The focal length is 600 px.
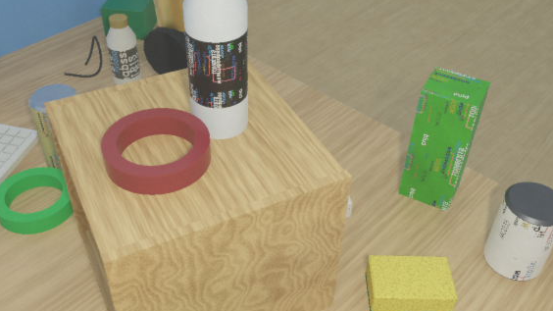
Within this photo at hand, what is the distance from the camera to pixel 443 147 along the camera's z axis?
0.791m

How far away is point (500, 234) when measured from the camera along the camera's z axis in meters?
0.739

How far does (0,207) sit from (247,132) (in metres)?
0.388

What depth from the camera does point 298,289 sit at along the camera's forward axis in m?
0.668

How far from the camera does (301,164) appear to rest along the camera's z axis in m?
0.600

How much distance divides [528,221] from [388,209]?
8.13 inches

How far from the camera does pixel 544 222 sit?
0.692 meters

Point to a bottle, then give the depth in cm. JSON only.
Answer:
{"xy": [216, 27], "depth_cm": 54.2}

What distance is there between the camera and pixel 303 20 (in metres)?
2.818

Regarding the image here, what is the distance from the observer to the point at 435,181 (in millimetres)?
831

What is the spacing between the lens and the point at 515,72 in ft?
8.278

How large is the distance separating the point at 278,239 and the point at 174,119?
0.163 metres

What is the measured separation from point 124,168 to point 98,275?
243 millimetres

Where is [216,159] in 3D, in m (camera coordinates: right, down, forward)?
(-0.060, 0.004, 0.602)

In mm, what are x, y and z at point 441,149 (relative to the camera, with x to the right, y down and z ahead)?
(219, -8, 795)
